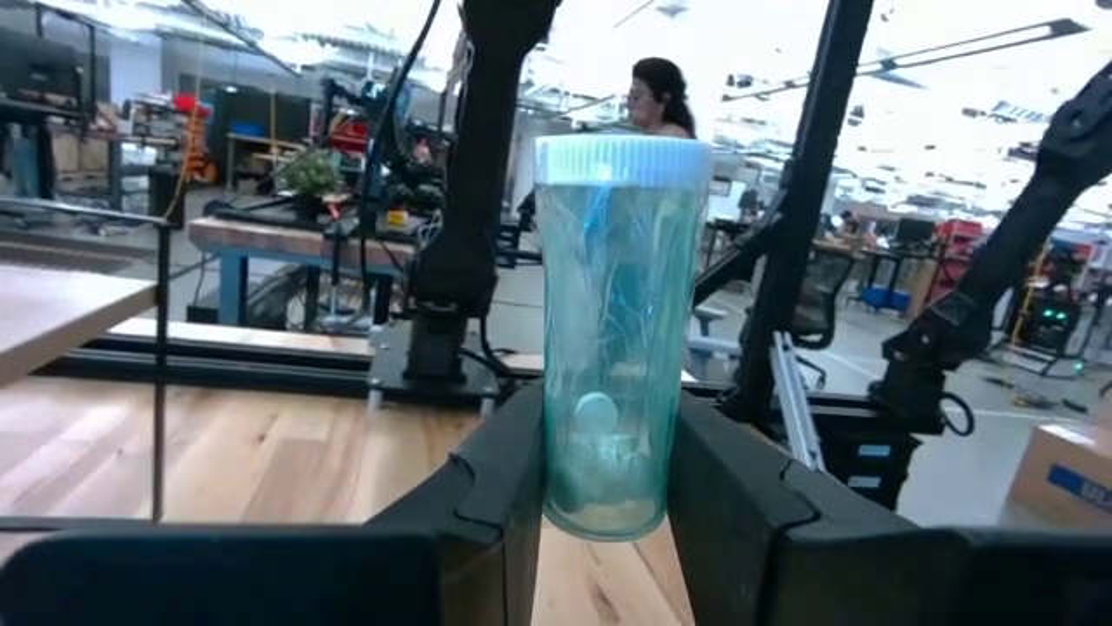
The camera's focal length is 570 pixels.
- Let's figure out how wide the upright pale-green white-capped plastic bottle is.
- Approximately 2.2 centimeters.
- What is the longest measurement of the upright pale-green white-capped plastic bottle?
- It's 6.2 centimeters long.
